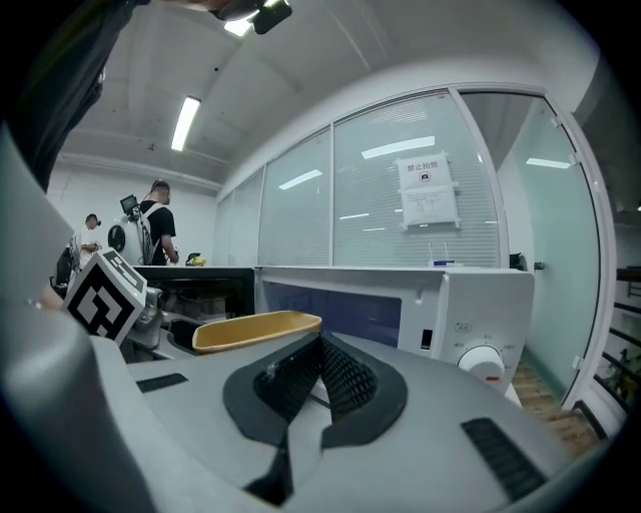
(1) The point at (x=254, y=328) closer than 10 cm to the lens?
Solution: No
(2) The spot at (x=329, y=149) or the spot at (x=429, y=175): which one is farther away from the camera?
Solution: The spot at (x=329, y=149)
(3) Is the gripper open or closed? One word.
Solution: Open
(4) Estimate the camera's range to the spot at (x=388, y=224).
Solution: About 88.1 cm
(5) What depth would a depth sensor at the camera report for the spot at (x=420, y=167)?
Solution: About 74.9 cm
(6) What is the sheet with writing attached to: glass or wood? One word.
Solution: Glass
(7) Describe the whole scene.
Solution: A wide-angle view looks over a grey gripper with black textured fingers toward a white appliance with a round knob and a yellowish tray. Behind it is a row of glass panels with a paper notice and a glass door on the right. Two people stand in the background on the left, near a white wall under ceiling lights.
